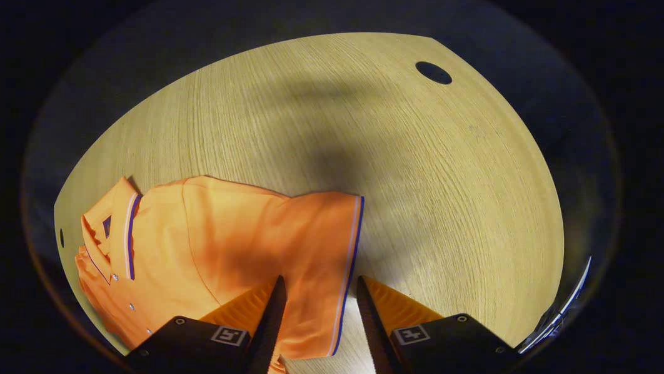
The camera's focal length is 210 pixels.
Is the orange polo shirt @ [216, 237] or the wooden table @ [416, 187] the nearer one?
the orange polo shirt
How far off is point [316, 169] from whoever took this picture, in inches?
6.0 inches
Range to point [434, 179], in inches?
6.2 inches
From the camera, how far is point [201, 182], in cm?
14.3 centimeters
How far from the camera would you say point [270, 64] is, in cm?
18.4 centimeters
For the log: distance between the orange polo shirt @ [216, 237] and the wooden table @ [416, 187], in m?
0.166 meters
